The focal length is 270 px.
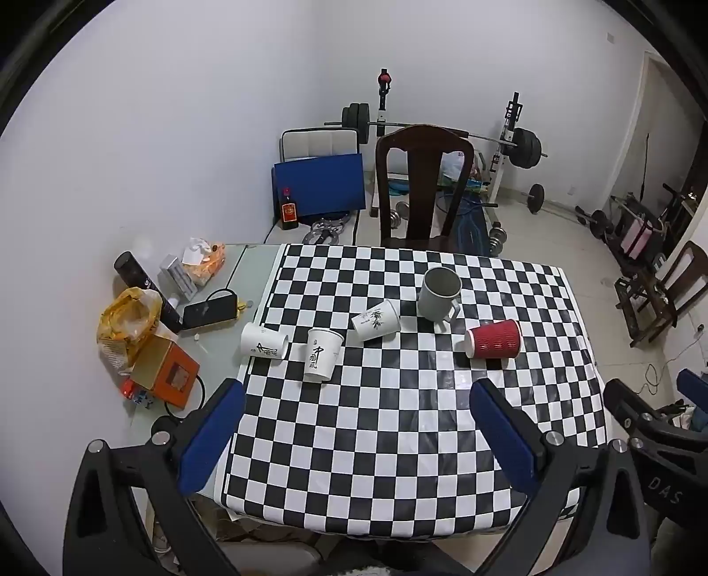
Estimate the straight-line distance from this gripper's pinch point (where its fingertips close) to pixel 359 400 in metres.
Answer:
0.400

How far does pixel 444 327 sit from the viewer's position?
59.0 cm

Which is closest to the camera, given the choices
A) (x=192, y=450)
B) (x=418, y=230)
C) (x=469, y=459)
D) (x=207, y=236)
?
(x=192, y=450)

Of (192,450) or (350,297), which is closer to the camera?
(192,450)

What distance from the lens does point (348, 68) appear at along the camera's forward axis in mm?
1498

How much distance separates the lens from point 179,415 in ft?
1.538

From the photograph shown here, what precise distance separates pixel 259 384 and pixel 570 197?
3123mm

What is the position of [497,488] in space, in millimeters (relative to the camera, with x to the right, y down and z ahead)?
(268, 355, 371)

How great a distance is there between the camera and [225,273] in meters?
0.708

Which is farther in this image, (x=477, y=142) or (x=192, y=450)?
(x=477, y=142)

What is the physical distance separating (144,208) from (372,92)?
193.1cm

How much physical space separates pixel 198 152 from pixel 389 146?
690mm

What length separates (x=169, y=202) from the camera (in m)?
0.549

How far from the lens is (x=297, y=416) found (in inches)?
18.88

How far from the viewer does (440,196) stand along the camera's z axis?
6.301 ft

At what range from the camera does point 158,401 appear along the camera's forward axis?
1.575ft

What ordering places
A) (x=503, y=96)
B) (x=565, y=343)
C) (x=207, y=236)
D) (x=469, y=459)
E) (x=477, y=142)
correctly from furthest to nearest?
(x=477, y=142), (x=503, y=96), (x=207, y=236), (x=565, y=343), (x=469, y=459)

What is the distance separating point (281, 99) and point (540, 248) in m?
2.097

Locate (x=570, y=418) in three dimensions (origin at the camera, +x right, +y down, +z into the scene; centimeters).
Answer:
(48.9, 26.8, 43.3)

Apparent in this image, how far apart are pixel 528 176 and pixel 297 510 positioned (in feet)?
9.332

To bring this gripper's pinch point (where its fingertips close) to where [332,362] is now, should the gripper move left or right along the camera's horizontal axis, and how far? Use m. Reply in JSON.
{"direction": "left", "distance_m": 0.043}

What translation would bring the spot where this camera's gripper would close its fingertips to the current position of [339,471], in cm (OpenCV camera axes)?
(-2.9, 26.8, 28.6)

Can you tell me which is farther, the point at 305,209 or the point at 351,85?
the point at 351,85

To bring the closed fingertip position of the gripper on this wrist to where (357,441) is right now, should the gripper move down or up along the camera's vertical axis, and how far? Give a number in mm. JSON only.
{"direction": "down", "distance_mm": 222}

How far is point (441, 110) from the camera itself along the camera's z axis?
5.568ft

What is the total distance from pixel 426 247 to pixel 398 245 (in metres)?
0.130

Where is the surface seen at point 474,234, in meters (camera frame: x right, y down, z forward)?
(0.795, -0.444, 1.670)
